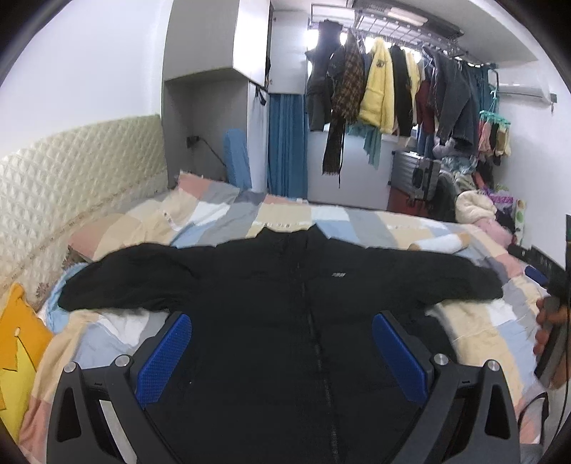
1. please estimate depth for pixel x=192, y=112
~1.286 m
2. From the camera, how far is pixel x=354, y=351?
~0.336 m
3. Between pixel x=390, y=185 and pixel x=215, y=203, what's closest to the camera?
pixel x=215, y=203
4. Which has the larger depth value, pixel x=294, y=136 or pixel x=409, y=94?
pixel x=294, y=136
5. Does pixel x=439, y=129 fall at a range of less than 0.6 m from the camera?
no
